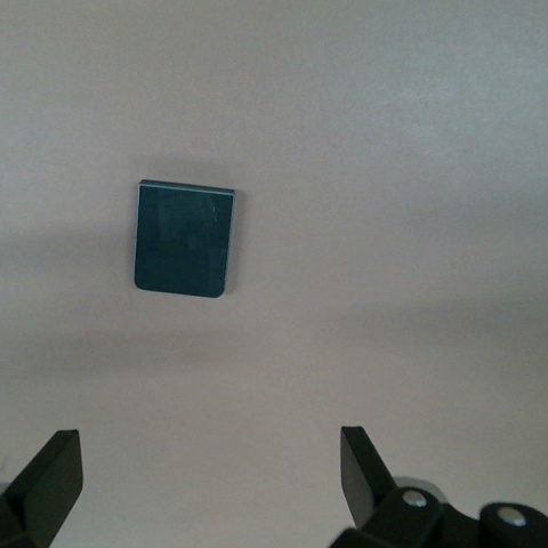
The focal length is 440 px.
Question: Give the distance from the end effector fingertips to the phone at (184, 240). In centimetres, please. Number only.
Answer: 19.6

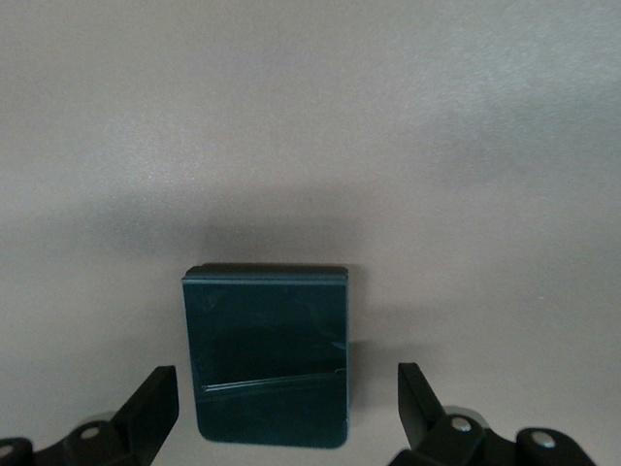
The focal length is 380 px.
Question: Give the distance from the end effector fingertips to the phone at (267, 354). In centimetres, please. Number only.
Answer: 1.2

